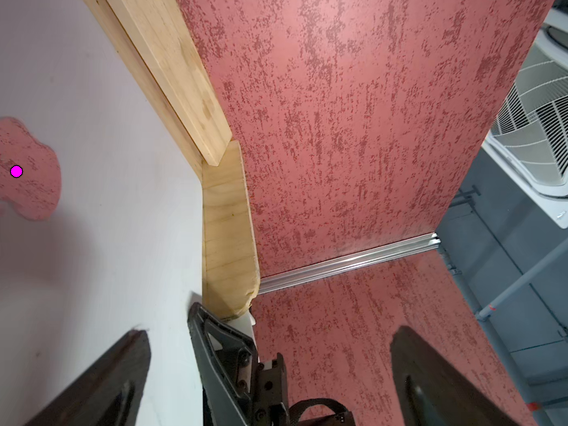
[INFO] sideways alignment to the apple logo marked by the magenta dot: left: 8.3 centimetres
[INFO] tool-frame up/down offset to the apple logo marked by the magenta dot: up: 5.1 centimetres
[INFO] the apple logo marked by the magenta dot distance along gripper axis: 2.0 centimetres
